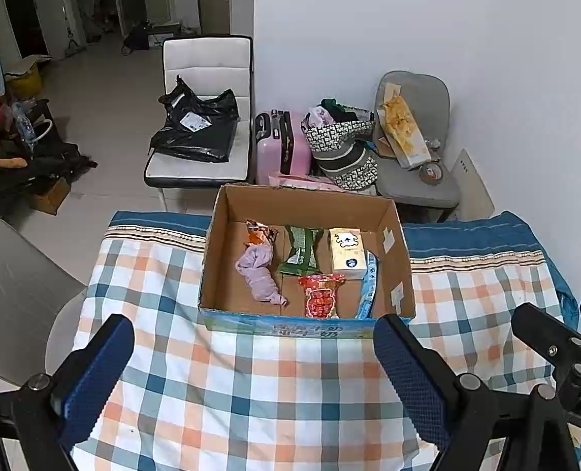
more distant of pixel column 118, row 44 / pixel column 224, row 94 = pixel column 118, row 44
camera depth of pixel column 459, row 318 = 55.5 cm
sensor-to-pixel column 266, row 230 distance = 57.7 cm
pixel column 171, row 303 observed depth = 51.5 cm
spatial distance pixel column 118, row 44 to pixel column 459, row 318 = 451.9 cm
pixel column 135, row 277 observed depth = 53.3 cm
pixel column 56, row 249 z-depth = 132.4 cm
